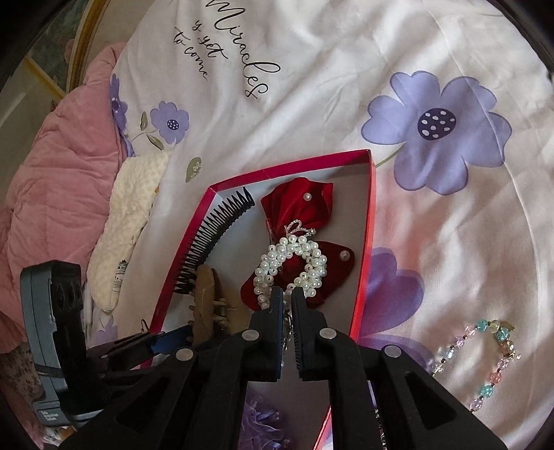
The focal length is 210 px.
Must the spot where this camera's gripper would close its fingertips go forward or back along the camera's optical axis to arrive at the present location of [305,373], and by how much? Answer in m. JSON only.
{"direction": "back", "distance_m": 0.064}

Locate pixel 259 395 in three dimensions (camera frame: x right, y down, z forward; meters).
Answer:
(-0.016, 0.118, 0.127)

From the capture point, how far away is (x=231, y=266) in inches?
8.35

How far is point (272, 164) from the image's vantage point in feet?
0.80

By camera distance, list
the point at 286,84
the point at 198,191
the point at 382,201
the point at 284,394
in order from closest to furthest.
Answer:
the point at 284,394 < the point at 382,201 < the point at 286,84 < the point at 198,191

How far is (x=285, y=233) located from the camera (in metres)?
0.17

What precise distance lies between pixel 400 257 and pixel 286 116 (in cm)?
22.1

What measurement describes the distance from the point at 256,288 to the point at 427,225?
136 mm

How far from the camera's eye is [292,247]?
0.511 feet

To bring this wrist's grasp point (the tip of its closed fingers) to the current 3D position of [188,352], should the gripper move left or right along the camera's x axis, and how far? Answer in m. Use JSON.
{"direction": "left", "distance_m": 0.036}

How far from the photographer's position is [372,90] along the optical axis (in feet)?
0.60

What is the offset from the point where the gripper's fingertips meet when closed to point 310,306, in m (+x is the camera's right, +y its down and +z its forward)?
(0.019, 0.011, 0.011)

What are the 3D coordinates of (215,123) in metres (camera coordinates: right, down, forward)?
(-0.128, -0.223, 0.361)

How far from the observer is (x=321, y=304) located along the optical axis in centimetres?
13.8

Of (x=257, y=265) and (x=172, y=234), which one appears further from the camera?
(x=172, y=234)

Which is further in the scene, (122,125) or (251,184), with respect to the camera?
(122,125)

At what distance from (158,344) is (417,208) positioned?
0.25 m

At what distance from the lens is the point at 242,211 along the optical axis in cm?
23.8

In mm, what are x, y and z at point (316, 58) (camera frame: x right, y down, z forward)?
(49, -249, 217)

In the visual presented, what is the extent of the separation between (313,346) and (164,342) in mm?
146

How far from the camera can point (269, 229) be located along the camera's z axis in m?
0.18

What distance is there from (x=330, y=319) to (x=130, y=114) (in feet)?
2.24

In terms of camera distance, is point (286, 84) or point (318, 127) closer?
point (318, 127)

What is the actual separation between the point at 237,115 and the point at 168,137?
308mm

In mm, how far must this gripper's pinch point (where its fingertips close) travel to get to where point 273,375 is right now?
64

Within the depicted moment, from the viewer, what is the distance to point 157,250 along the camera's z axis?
1.121 feet

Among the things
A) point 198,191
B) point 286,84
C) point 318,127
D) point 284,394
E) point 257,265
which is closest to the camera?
point 284,394
